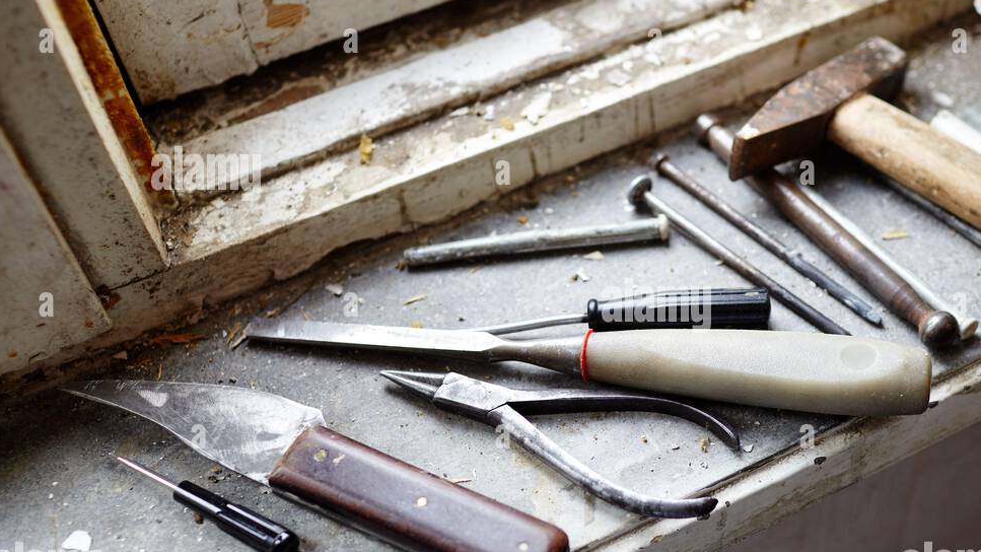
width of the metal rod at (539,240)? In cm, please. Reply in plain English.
The span of the metal rod at (539,240) from edge to edge is 0.9 centimeters.
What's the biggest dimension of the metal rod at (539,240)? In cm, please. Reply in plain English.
Judging from the image, the metal rod at (539,240) is about 11.4 centimeters long.
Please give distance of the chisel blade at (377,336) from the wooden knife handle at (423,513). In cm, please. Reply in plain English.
The distance from the chisel blade at (377,336) to the wooden knife handle at (423,513) is 8.9 centimeters.
